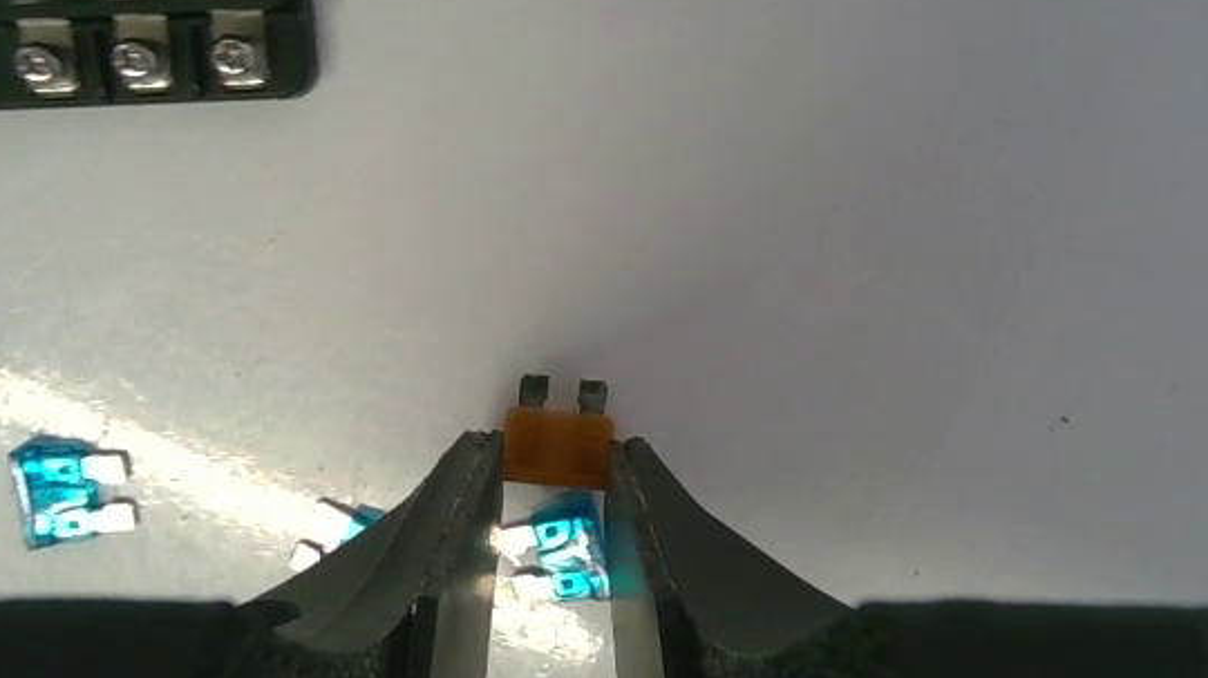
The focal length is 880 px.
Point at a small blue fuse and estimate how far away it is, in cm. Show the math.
Pixel: (63, 477)
Edges: (18, 496), (128, 476)
Apparent size = √((128 - 18)² + (496 - 476)²) = 112 px
True size ≈ 2.0 cm
Distance from the camera = focal length · true size / apparent size = 880 · 2.0 / 112 = 15.7 cm
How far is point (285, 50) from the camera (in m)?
0.132
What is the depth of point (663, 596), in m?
0.080
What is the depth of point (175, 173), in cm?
14.2
